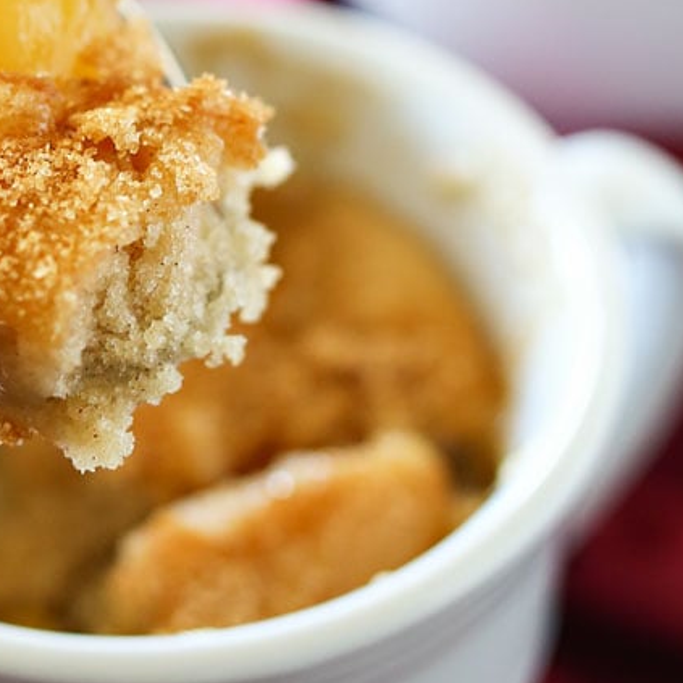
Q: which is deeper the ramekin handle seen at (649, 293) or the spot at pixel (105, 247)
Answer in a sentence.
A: I'd go with the ramekin handle seen at (649, 293).
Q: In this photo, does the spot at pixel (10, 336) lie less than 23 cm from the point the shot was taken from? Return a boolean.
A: true
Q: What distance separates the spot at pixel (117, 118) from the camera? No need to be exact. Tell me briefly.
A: 19 cm from the camera.
